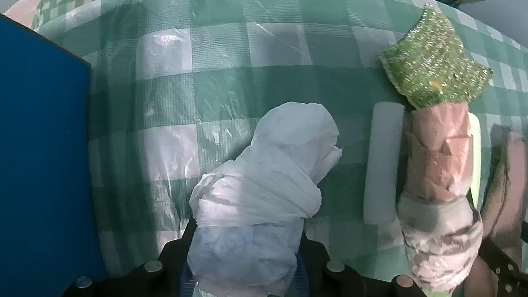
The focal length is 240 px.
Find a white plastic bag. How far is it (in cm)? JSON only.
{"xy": [251, 205], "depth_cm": 8.6}
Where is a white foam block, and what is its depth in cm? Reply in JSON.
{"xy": [385, 136], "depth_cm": 11.7}
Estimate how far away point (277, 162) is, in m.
0.090
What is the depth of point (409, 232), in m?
0.107
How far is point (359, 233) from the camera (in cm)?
12.9
